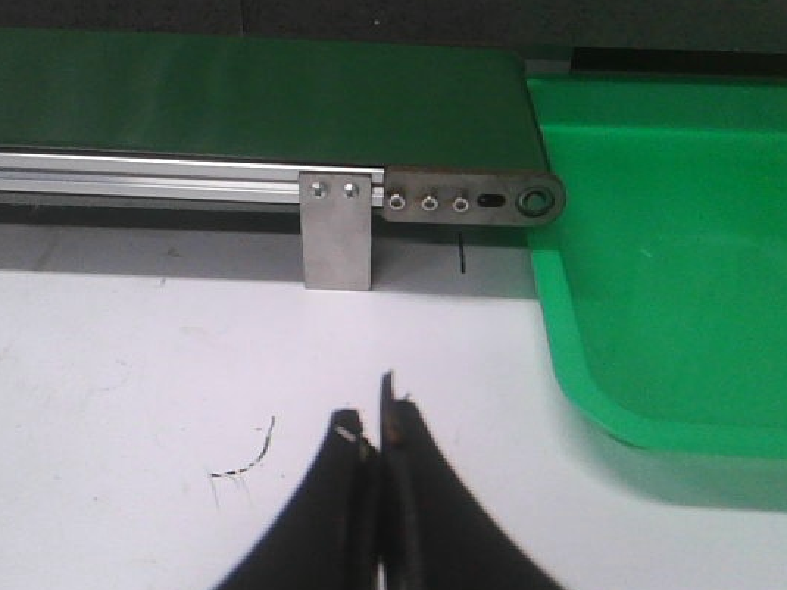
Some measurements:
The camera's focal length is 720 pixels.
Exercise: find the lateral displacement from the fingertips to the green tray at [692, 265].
6.6 in to the right
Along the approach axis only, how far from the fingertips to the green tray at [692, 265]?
Roughly 10.4 in
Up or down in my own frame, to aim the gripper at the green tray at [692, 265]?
Down
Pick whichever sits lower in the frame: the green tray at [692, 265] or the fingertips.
The fingertips
